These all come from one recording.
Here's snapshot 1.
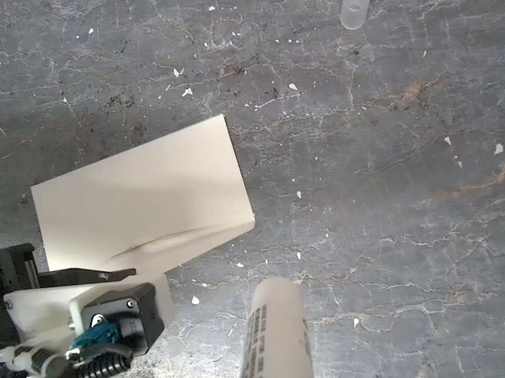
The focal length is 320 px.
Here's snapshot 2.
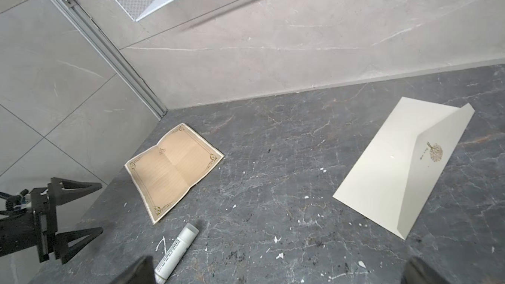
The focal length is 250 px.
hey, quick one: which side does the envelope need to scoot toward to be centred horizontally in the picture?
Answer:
left
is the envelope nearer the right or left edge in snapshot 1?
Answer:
left
